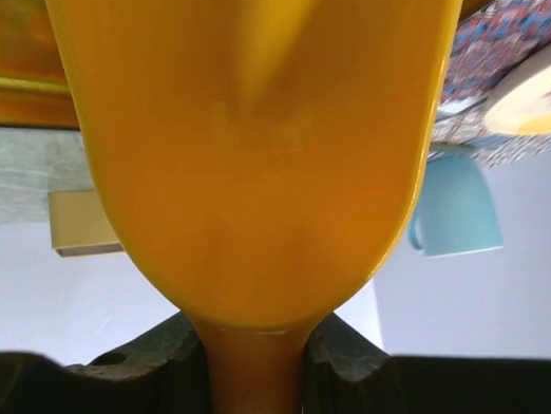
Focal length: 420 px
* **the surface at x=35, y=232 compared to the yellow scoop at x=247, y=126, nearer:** The yellow scoop at x=247, y=126.
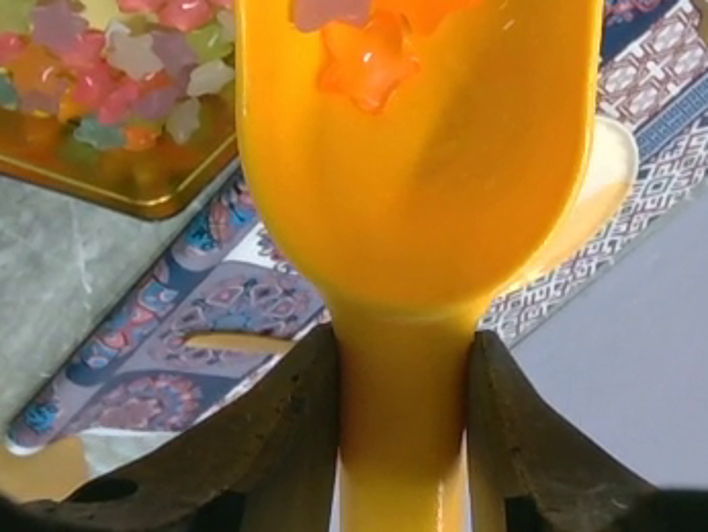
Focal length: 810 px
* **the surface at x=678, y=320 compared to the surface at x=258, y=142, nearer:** The surface at x=258, y=142.
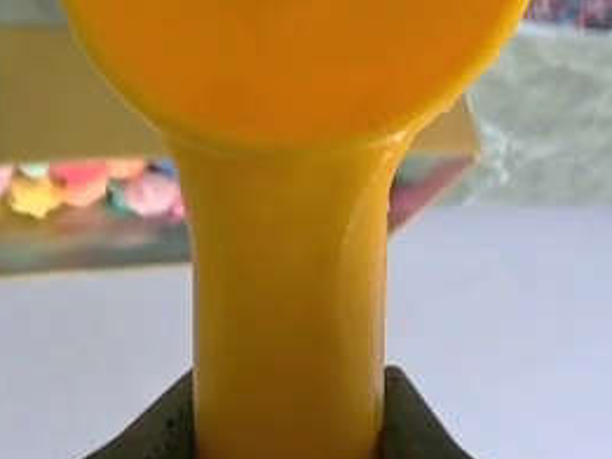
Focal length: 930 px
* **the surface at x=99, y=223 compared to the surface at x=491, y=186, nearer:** The surface at x=99, y=223.
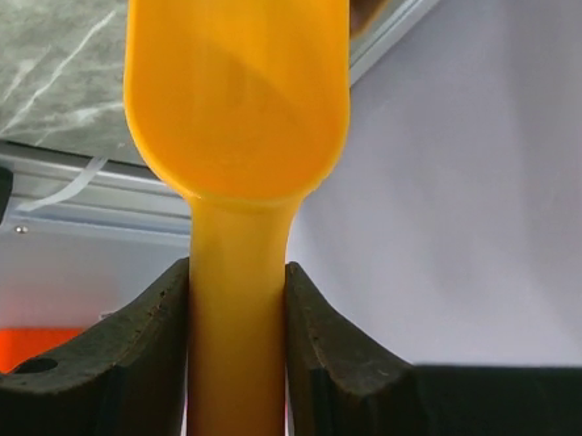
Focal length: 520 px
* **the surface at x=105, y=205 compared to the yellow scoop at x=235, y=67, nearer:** The yellow scoop at x=235, y=67.
